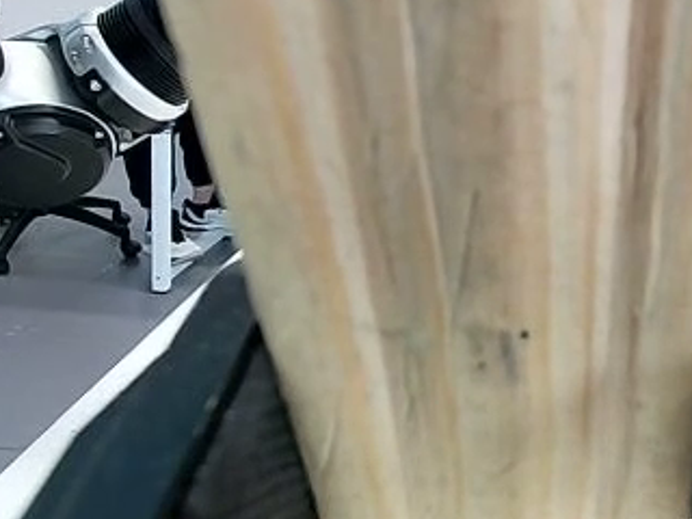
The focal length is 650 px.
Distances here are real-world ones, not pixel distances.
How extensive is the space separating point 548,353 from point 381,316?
16 mm

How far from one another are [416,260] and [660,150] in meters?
0.02

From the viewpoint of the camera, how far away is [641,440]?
6.6cm

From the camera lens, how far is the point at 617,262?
0.185ft

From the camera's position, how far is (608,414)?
0.212 feet

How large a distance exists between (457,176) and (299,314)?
21 millimetres

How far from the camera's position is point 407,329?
64 mm

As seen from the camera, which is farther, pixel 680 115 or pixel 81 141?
pixel 81 141

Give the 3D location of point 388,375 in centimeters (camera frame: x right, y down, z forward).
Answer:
(0.4, 1.1, 6.7)

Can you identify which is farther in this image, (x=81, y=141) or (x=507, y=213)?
(x=81, y=141)

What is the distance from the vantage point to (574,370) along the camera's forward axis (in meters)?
0.06

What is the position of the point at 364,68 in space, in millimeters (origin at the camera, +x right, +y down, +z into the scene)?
(1, -16, 54)

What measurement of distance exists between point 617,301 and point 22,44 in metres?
0.37

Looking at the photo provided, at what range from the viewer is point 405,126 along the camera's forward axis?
55mm

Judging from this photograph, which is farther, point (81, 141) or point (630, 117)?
point (81, 141)

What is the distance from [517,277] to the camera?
0.06 meters

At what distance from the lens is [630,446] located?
66mm

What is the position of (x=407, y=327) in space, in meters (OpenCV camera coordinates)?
(0.006, 0.006, 0.063)

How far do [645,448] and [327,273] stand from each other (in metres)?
0.04

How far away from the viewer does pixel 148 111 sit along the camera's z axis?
1.224 feet
